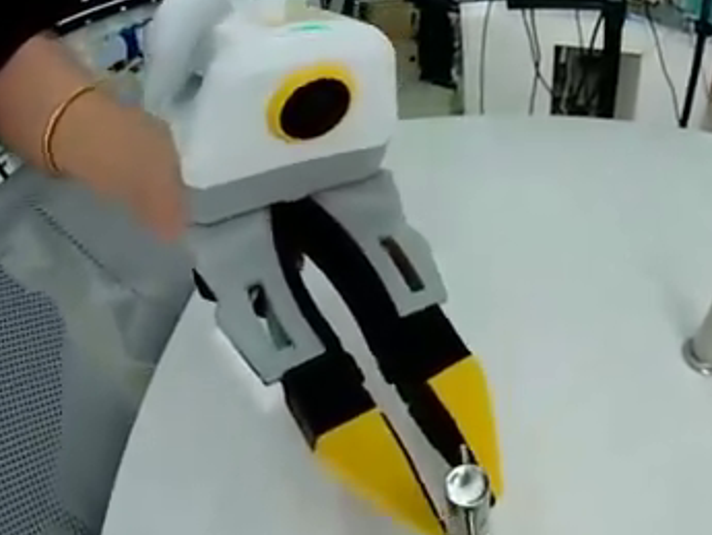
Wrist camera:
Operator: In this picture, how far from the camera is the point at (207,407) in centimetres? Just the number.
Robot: 23.1
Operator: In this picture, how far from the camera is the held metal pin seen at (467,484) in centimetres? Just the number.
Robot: 11.0
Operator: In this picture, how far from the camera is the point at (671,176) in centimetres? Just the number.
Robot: 34.5
